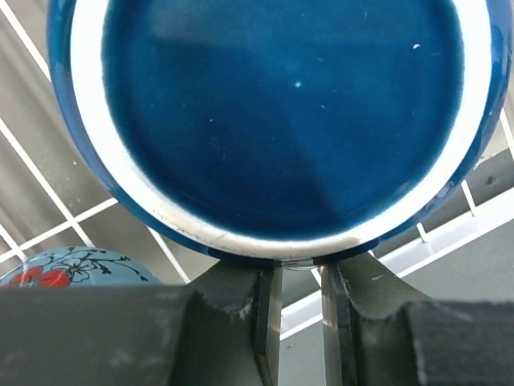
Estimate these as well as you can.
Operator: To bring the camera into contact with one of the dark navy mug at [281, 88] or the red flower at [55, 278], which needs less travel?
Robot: The dark navy mug.
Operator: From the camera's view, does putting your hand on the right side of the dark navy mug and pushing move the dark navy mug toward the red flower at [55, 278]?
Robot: Yes.
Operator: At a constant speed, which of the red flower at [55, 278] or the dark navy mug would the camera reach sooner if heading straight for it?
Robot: The dark navy mug.
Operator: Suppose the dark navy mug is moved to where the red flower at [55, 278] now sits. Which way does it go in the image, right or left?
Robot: Left.
